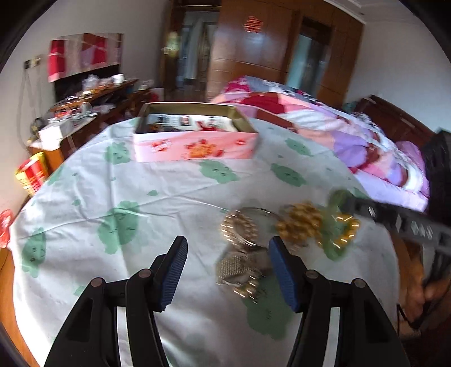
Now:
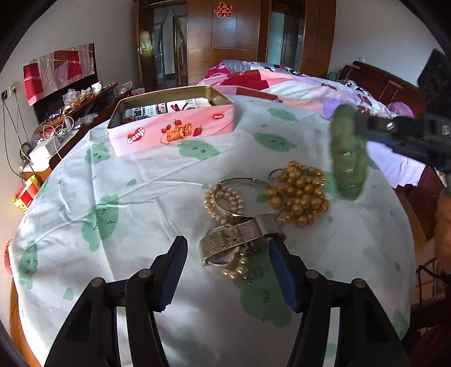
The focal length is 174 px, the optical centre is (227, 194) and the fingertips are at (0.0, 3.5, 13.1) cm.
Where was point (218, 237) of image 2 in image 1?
[234, 261]
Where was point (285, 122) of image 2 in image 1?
[300, 155]
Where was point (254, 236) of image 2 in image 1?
[266, 264]
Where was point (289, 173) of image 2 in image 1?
[299, 209]
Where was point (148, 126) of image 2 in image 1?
[175, 139]
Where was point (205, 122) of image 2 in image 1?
[228, 146]
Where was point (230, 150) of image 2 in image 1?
[249, 178]
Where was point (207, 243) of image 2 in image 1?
[223, 264]
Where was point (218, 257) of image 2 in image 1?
[231, 277]
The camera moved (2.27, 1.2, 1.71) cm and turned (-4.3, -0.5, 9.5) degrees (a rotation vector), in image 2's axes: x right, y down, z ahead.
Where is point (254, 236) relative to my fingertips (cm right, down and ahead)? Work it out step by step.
Match in image 1: (266, 264)
Lens distortion: too large to triangulate
Estimated depth ≈ 11.4 cm
Right of the camera = (x − centre x) × depth / focal length = (254 − 227) × 11.4 / 174 = 1.8 cm
Down from the camera = (y − centre y) × depth / focal length = (236 − 194) × 11.4 / 174 = 2.8 cm
Offset = (right, down, depth) − fingertips = (1.8, 2.8, 11.4) − (0.0, 3.5, 13.1) = (1.8, -0.7, -1.7) cm
Between the fingers? maybe
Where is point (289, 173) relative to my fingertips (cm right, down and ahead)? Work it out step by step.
Match in image 1: (299, 209)
Lens distortion: too large to triangulate
Estimated depth ≈ 18.3 cm
Right of the camera ≈ 6.9 cm
Down from the camera ≈ -2.3 cm
Offset = (right, down, depth) − fingertips = (6.9, -2.3, 18.3) − (0.0, 3.5, 13.1) = (6.9, -5.8, 5.2) cm
Between the fingers? no
